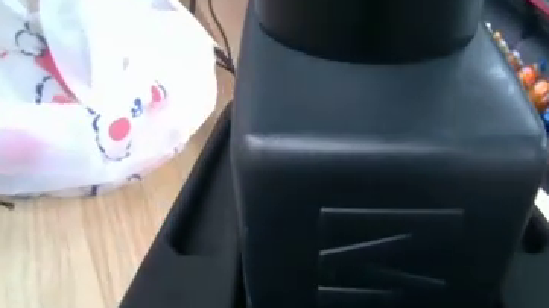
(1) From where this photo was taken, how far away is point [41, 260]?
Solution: 19.7 cm
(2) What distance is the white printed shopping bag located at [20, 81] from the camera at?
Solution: 25.7 cm
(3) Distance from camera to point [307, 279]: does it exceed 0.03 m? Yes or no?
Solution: Yes
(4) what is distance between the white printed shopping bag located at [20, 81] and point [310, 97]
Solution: 24.0 cm
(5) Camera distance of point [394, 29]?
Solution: 6.2 cm
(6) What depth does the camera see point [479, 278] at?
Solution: 6.6 cm
